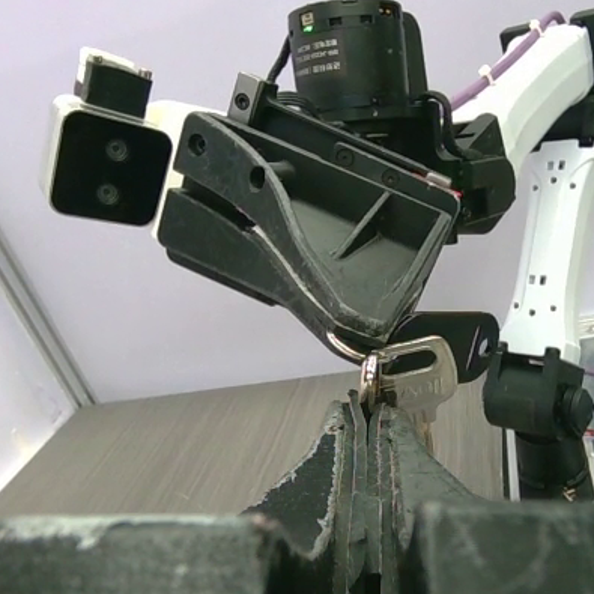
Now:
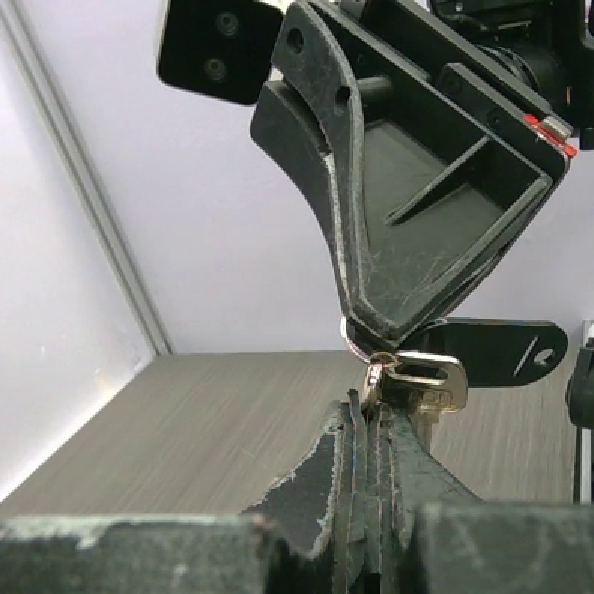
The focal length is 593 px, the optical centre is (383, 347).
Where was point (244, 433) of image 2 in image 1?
[176, 476]
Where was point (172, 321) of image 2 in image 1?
[91, 369]
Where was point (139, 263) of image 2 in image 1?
[50, 314]
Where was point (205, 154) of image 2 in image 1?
hidden
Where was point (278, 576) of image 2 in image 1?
on the gripper
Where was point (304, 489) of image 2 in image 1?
on the gripper
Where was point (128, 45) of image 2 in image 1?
[19, 94]
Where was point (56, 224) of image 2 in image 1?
out of view
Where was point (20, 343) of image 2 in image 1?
out of view
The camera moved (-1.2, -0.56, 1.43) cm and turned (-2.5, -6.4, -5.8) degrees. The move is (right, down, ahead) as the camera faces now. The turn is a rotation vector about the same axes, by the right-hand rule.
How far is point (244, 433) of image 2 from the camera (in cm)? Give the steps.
Match in image 1: (176, 476)
Lens distortion: small
Corrected for the turn = (176, 476) rotated by (2.5, 6.4, 5.8) degrees = (239, 428)
Parallax in x = 239 - 244 = -5 px, too small to triangulate
Estimated depth ~ 78.2 cm
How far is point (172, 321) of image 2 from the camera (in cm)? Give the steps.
Match in image 1: (91, 369)
Lens distortion: small
Corrected for the turn = (91, 369) rotated by (2.5, 6.4, 5.8) degrees = (170, 318)
Parallax in y = 318 - 321 = -3 px, too small to triangulate
Estimated depth ~ 102.2 cm
